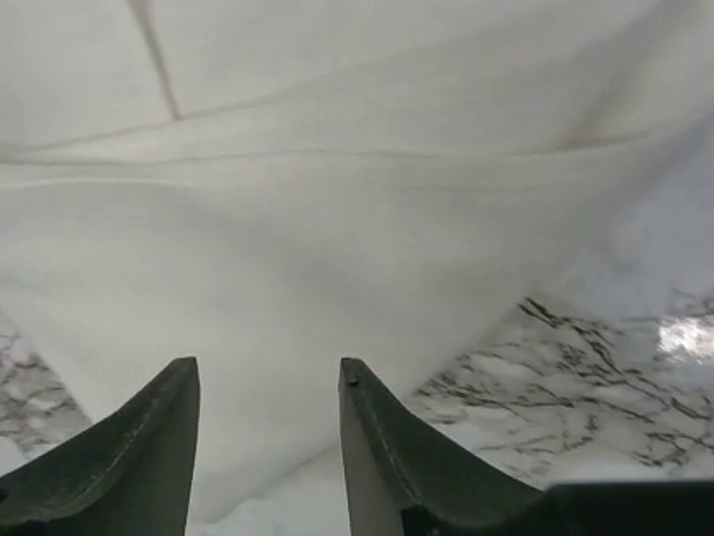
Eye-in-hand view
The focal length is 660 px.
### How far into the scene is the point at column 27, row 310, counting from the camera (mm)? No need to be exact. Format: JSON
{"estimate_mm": 265}

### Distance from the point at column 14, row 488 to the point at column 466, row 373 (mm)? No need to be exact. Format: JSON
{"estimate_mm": 174}

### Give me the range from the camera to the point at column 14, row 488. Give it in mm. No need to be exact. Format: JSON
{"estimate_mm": 74}

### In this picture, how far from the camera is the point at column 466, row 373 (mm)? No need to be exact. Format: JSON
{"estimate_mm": 228}

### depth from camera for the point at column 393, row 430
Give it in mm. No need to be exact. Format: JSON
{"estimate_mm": 99}

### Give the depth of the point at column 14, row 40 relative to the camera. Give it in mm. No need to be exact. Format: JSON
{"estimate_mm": 246}

